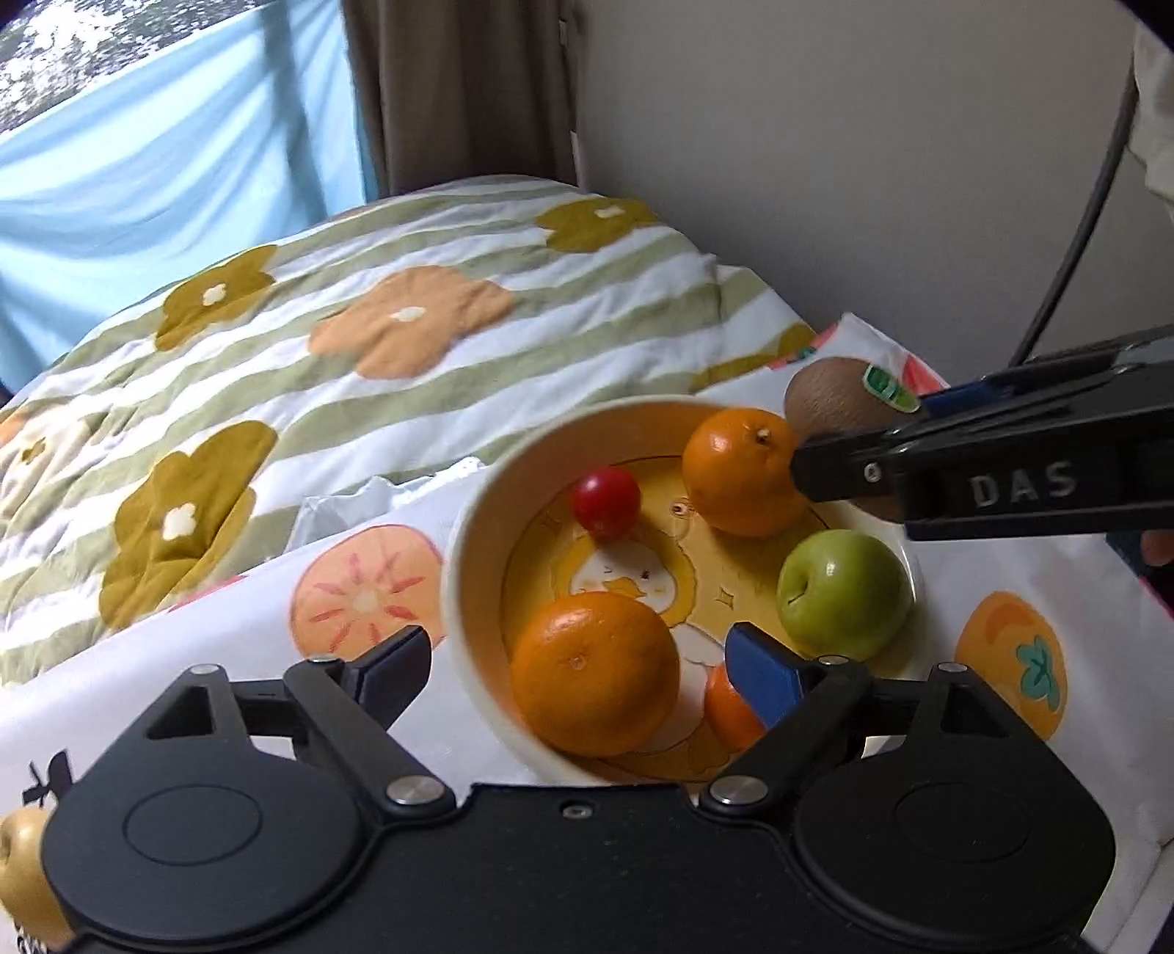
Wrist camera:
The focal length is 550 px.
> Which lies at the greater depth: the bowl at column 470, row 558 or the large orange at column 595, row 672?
The bowl is deeper.
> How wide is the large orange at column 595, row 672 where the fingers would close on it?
Close to 0.057 meters.
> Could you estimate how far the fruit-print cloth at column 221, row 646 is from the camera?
It's roughly 0.222 meters from the lens.
